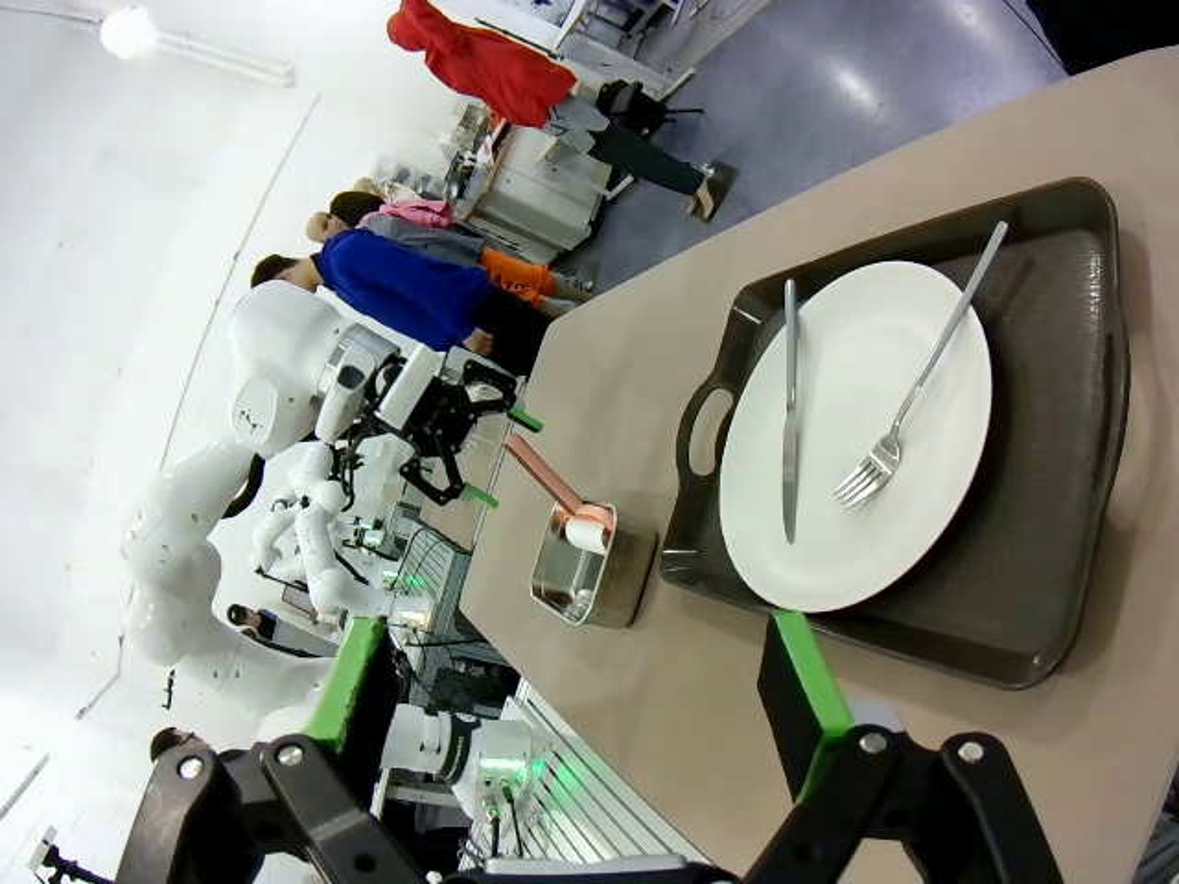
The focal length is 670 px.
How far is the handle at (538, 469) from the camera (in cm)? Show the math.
True size: about 10.5 cm
Edges: (507, 438), (578, 509)
Apparent size = sqrt((578 - 507)^2 + (509 - 438)^2) = 100 px
Depth = focal length * true size / apparent size = 670 * 10.5 / 100 = 70.3 cm
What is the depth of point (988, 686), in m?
0.29
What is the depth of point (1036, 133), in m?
0.36
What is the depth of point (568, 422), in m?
1.02
